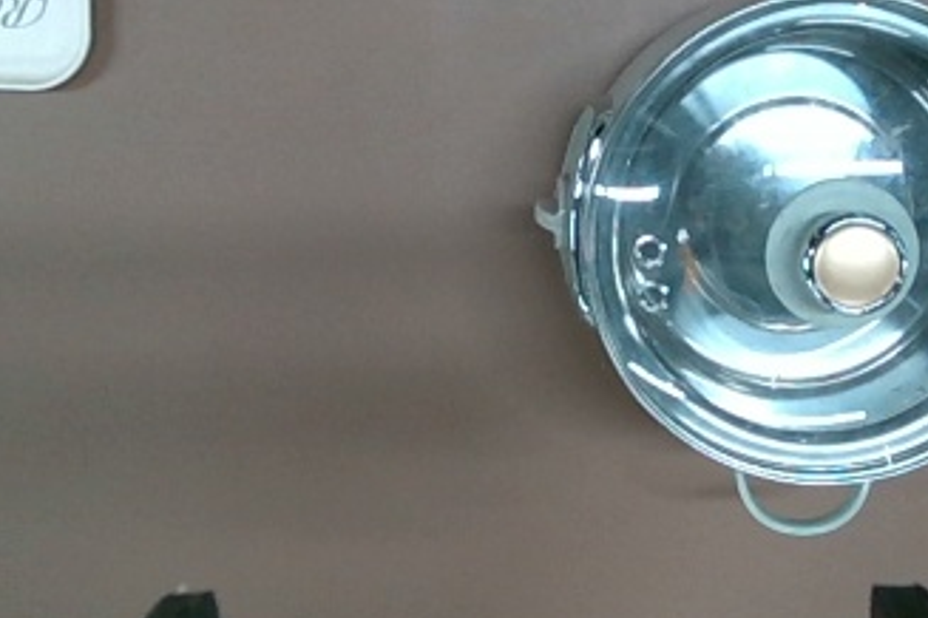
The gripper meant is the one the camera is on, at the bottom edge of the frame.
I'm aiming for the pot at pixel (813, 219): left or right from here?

right

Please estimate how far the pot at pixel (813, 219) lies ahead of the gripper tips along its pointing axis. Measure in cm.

32.8 centimetres

